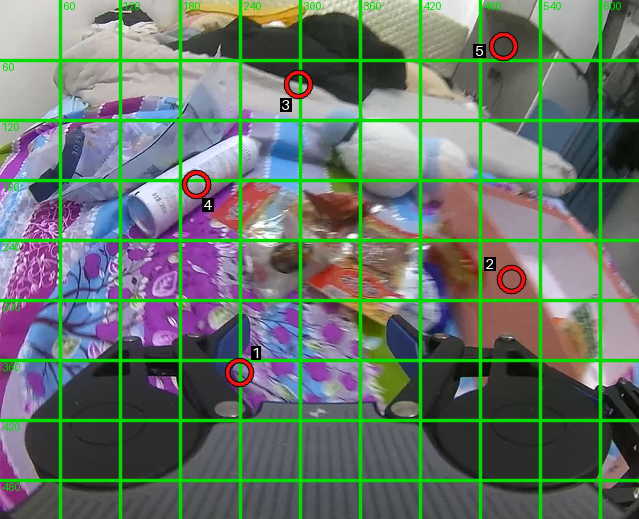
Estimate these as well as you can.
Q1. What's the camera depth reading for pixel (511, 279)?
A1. Approx. 25 centimetres

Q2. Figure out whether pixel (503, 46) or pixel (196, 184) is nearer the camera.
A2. Pixel (196, 184)

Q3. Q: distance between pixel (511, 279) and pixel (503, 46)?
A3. Approx. 233 centimetres

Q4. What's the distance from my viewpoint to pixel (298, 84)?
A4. Approx. 58 centimetres

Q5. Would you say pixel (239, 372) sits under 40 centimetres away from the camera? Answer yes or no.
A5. Yes

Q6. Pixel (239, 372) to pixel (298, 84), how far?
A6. Approx. 59 centimetres

